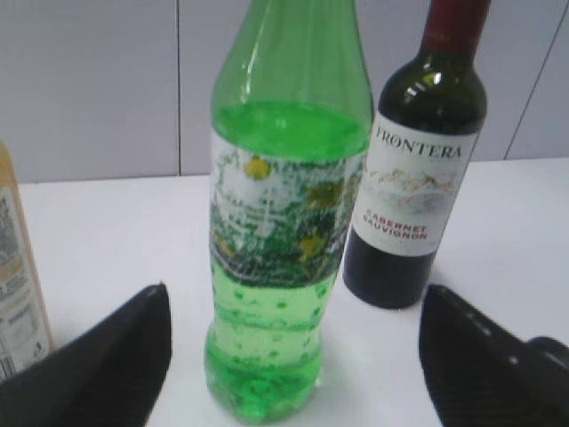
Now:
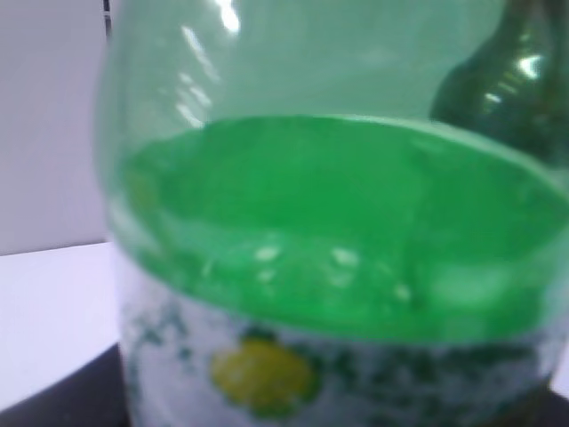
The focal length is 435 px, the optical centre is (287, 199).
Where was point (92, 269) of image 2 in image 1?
[162, 196]
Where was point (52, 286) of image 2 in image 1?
[139, 204]
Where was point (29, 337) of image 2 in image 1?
[129, 230]
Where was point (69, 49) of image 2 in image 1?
[153, 43]
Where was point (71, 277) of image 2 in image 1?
[150, 199]
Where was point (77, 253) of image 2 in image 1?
[152, 185]
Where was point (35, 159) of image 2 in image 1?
[123, 119]
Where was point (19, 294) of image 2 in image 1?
[118, 206]
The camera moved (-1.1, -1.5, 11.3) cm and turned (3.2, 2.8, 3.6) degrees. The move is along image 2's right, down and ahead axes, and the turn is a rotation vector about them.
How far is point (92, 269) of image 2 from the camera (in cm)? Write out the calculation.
Match in image 1: (162, 196)
Lens distortion: small
Without the rotation = (162, 196) rotated by (-3.2, -2.8, -3.6) degrees = (139, 229)
Parallax in x = 139 - 92 = 47 px
Pixels from centre = 139 - 287 = -148 px
Depth = (focal length × move right - pixels from centre × move ahead) / parallax = (435 × (-1.1) - (-148) × 11.3) / 47 = (-478.5 - (-1672.4)) / 47 = 1193.9 / 47 = 25.4 cm
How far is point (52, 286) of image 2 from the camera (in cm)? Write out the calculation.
Match in image 1: (139, 204)
Lens distortion: small
Without the rotation = (139, 204) rotated by (-3.2, -2.8, -3.6) degrees = (116, 239)
Parallax in x = 116 - 52 = 64 px
Pixels from centre = 116 - 287 = -171 px
Depth = (focal length × move right - pixels from centre × move ahead) / parallax = (435 × (-1.1) - (-171) × 11.3) / 64 = (-478.5 - (-1932.3)) / 64 = 1453.8 / 64 = 22.7 cm
